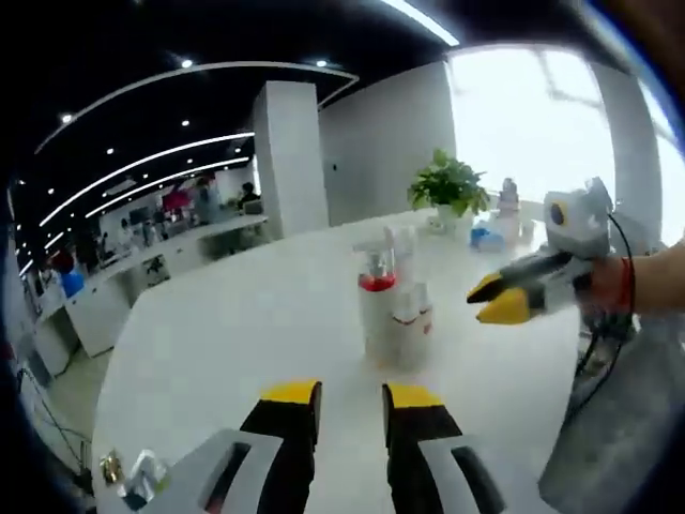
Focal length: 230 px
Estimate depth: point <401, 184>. 99.1 inches.
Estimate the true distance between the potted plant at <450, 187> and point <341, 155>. 106.8 inches.
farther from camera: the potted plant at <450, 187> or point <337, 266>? The potted plant at <450, 187>.
